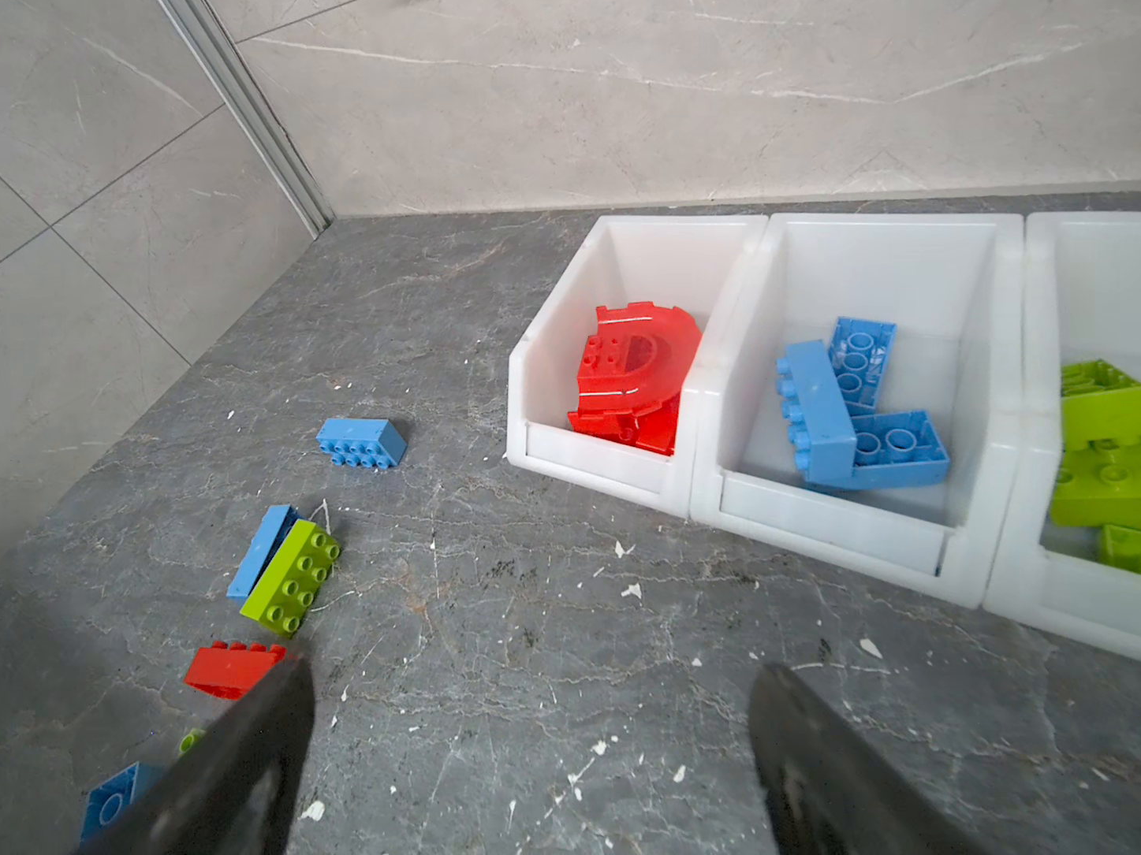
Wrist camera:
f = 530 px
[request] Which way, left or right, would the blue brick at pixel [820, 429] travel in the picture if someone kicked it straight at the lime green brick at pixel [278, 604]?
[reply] left
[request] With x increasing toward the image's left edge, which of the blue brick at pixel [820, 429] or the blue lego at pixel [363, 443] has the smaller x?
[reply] the blue brick
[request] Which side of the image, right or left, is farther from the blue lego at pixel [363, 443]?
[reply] right
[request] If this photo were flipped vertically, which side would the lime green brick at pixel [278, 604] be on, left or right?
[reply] left
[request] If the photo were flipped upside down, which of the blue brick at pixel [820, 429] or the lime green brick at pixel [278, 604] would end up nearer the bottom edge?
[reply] the blue brick
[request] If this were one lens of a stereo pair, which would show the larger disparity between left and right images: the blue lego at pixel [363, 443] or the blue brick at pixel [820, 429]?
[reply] the blue brick
